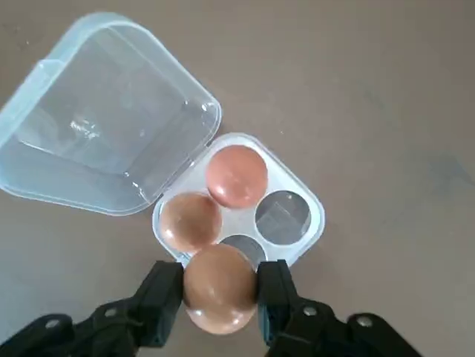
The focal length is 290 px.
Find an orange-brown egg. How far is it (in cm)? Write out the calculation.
Position in the image: (190, 217)
Endpoints: (159, 222), (221, 222)
Size in the image = 221 − 159 = 62 px
Actual size ≈ 4.3 cm
Depth = focal length × actual size / size in the image = 290 × 4.3 / 62 = 20.1 cm
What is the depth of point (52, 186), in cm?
15.5
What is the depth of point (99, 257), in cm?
25.0
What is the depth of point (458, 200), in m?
0.232
